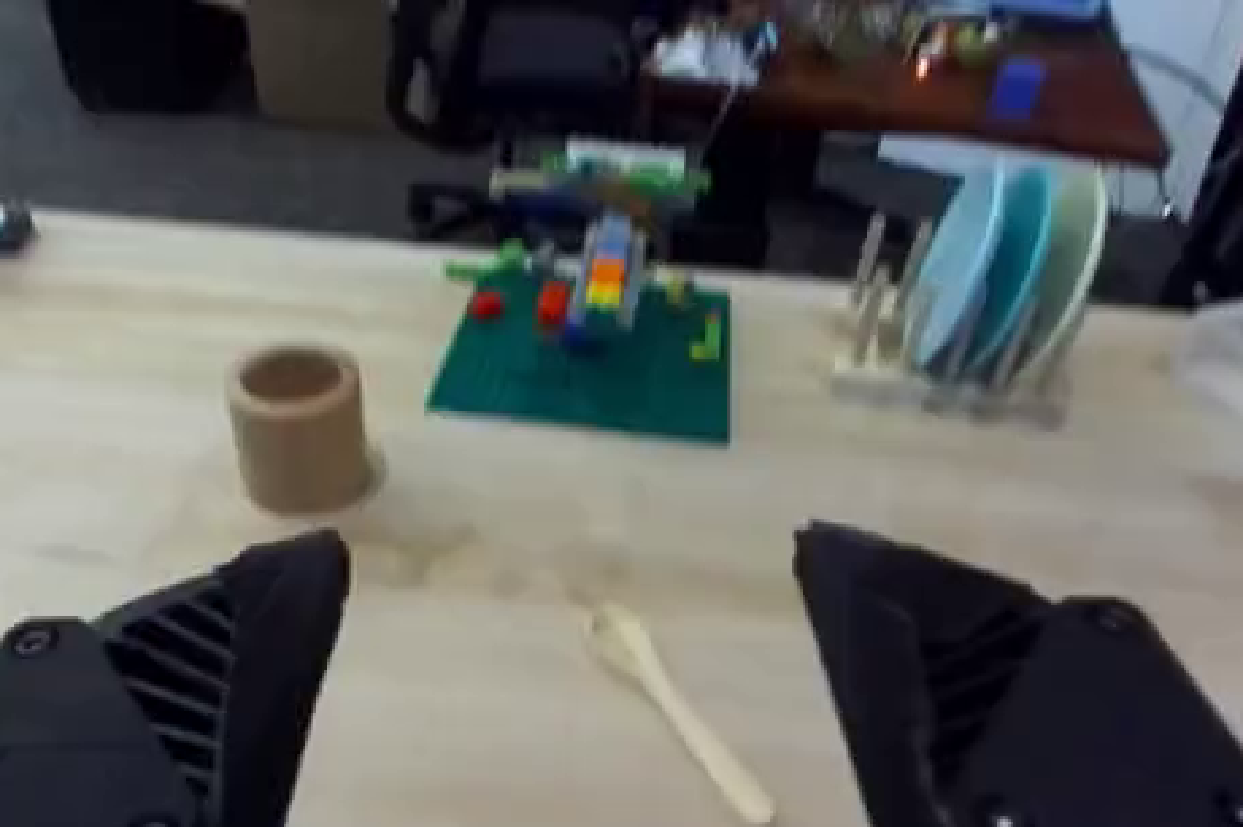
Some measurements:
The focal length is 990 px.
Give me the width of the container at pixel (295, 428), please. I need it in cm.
My estimate is 5.6 cm.
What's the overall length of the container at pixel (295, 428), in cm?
Somewhere around 8.0 cm.
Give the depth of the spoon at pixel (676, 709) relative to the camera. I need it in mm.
Its depth is about 376 mm.
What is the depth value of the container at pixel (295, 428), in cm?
Approximately 42.3 cm.
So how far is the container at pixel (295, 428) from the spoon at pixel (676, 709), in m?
I get 0.198 m.
